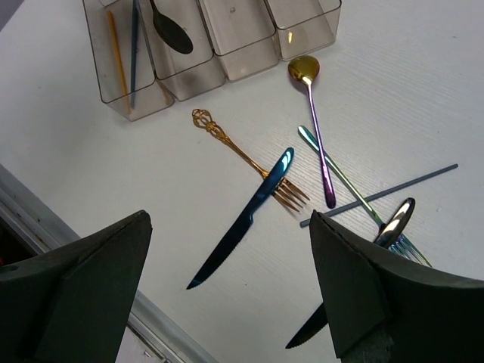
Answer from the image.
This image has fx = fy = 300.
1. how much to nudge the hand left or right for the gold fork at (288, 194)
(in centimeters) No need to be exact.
Right by 6 cm.
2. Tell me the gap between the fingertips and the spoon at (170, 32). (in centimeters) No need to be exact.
About 39 cm.
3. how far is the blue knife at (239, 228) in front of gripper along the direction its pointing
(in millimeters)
About 108 mm.
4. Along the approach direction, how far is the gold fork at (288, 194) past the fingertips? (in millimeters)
About 139 mm.
